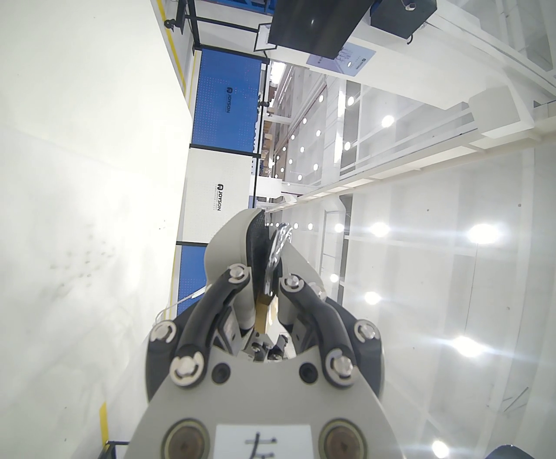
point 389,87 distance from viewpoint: 3.22 metres
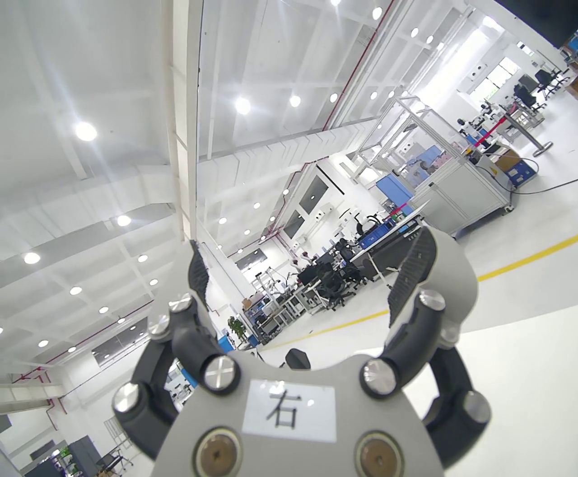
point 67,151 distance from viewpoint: 2.48 metres
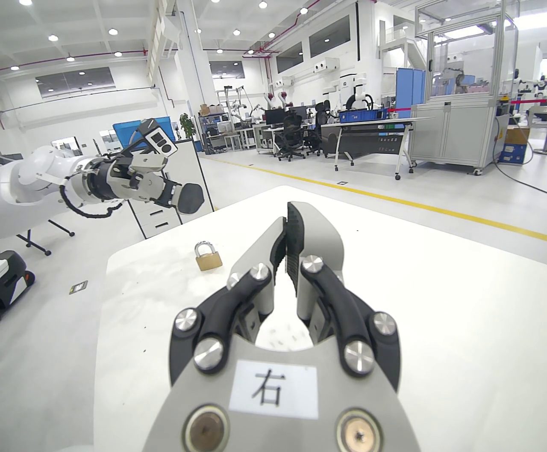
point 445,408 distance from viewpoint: 0.17 metres
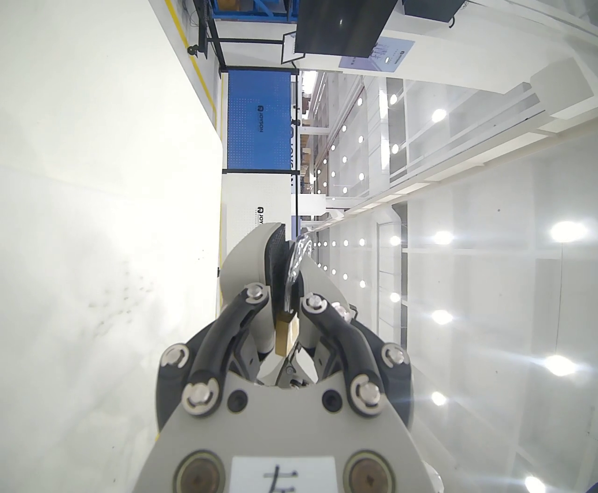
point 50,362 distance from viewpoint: 0.15 metres
